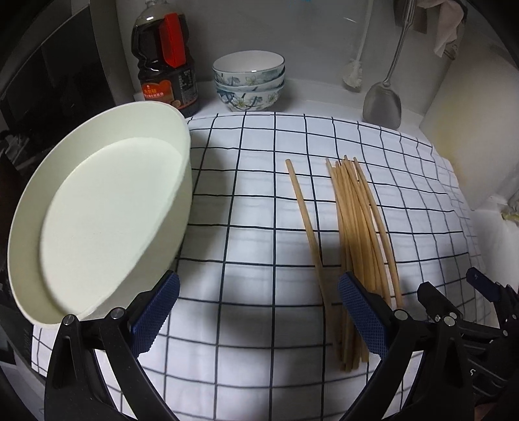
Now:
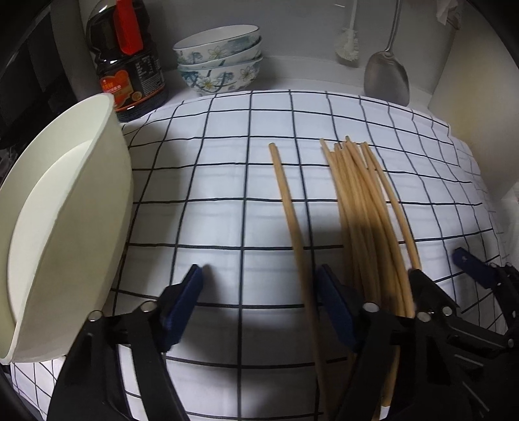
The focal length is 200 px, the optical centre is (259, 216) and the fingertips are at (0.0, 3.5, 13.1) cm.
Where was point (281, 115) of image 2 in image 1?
[298, 136]
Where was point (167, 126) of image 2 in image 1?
[208, 135]
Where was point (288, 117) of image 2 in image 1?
[303, 138]
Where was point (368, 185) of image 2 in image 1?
[357, 193]
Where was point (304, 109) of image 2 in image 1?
[315, 132]
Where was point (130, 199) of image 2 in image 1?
[191, 191]
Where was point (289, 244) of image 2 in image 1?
[303, 228]
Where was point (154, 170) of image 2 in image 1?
[202, 170]
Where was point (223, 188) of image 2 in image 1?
[257, 188]
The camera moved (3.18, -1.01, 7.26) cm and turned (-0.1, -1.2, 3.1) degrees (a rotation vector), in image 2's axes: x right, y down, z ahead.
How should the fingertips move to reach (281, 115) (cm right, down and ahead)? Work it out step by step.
Match in image 1: (298, 136)
Lens distortion: too large to triangulate
Depth: about 19.9 cm
Right of the camera: about 2.4 cm
Down from the camera: about -11.2 cm
From the fingertips = (right, down, depth) - fingertips = (2.4, -11.2, 19.9) - (0.0, 3.5, 13.1) = (2.4, -14.7, 6.8) cm
Is that point where the fingertips would close? no
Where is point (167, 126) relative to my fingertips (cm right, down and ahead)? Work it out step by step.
Match in image 1: (208, 135)
Lens distortion: too large to triangulate
Depth: about 19.8 cm
Right of the camera: about -10.8 cm
Down from the camera: about -10.6 cm
From the fingertips = (right, down, depth) - fingertips = (-10.8, -10.6, 19.8) - (0.0, 3.5, 13.1) = (-10.8, -14.1, 6.7) cm
Is that point where the fingertips would close? no
